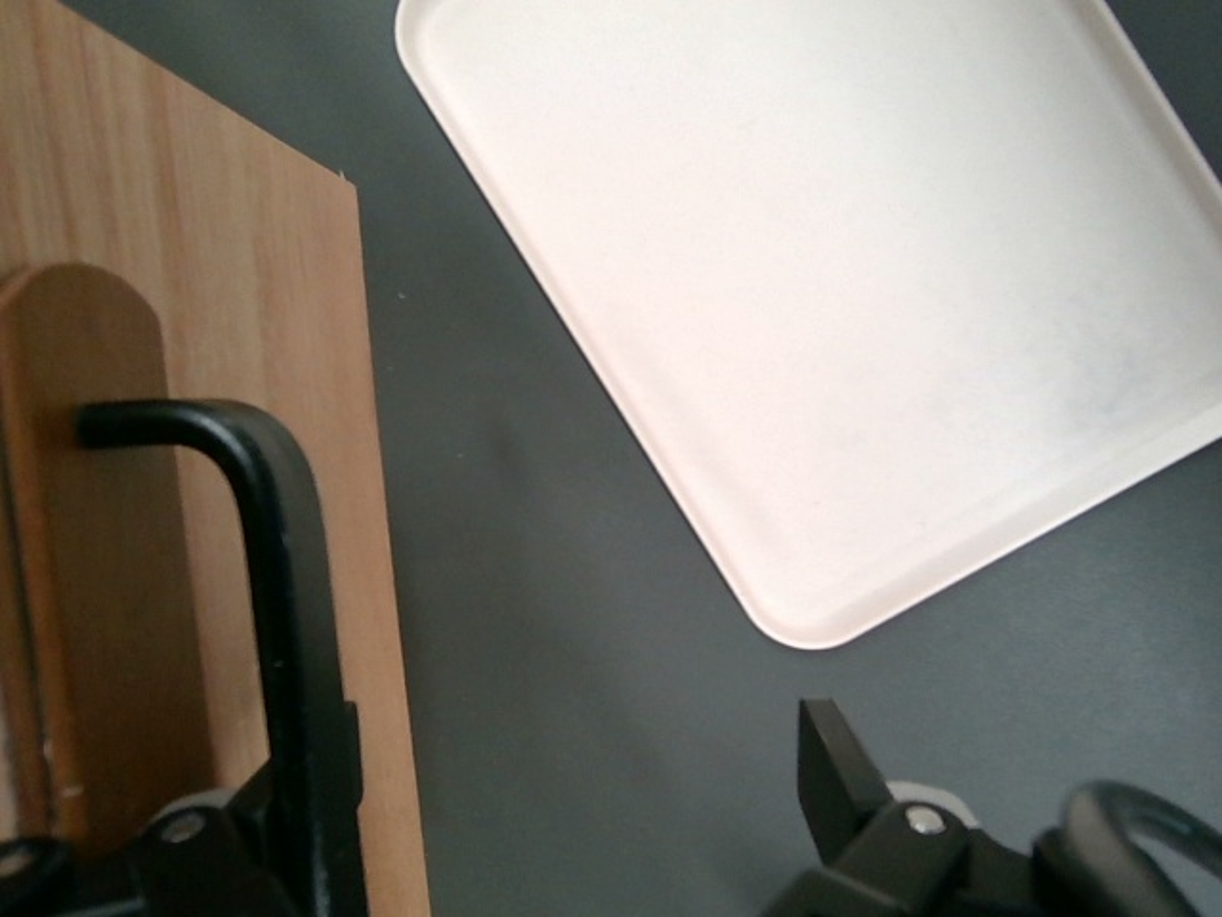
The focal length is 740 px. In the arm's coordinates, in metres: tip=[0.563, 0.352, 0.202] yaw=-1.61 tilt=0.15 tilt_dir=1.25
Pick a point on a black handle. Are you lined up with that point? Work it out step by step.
Black handle: pixel (287, 575)
Spot straight below the gripper: (665, 527)
Gap right in the picture: about -0.032 m
Gap up in the picture: about 0.041 m, ignoring height (the point only appears below the landing spot because of the viewpoint)
Picture right, in the arm's axes = (cos(yaw), sin(yaw)) = (cos(-1.61), sin(-1.61)) = (-0.039, -0.999)
Picture up, in the arm's axes = (-sin(yaw), cos(yaw)) = (0.999, -0.039)
Move = gap right * picture right + gap up * picture up = -0.032 * (-0.039, -0.999) + 0.041 * (0.999, -0.039) = (0.042, 0.030) m
Goal = tip + move = (0.563, 0.352) + (0.042, 0.030) = (0.605, 0.382) m
Distance to move = sqrt(0.042^2 + 0.030^2) = 0.052 m
Lined up (within 0.02 m)? 0.052 >= 0.02, so no
